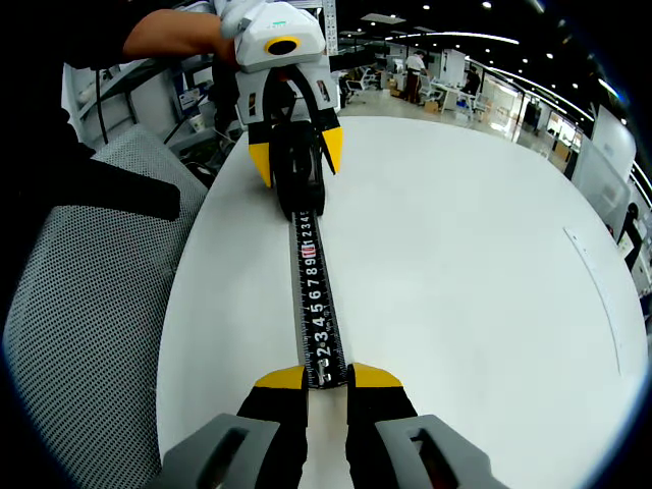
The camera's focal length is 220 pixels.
- What's the distance to point (321, 145) from the camera position?
[A] 745 mm
[B] 383 mm
[C] 196 mm
- [C] 196 mm
- Please tell me the depth of point (339, 189) as seen from the camera.
[A] 239 mm
[B] 340 mm
[C] 485 mm
- [A] 239 mm
- Find the distance between point (372, 85) and the camera.
[A] 3664 mm
[B] 14700 mm
[C] 7339 mm
[D] 29446 mm
- [A] 3664 mm
- Which is more close to camera, point (401, 106) or point (386, 291)?
[A] point (386, 291)
[B] point (401, 106)
- [A] point (386, 291)
- How far is point (208, 277) from where the picture was taken?
[A] 284 mm
[B] 107 mm
[C] 174 mm
[D] 462 mm
- [C] 174 mm
- What's the range from the camera to point (399, 160)?
[A] 162 mm
[B] 92 mm
[C] 283 mm
- [C] 283 mm
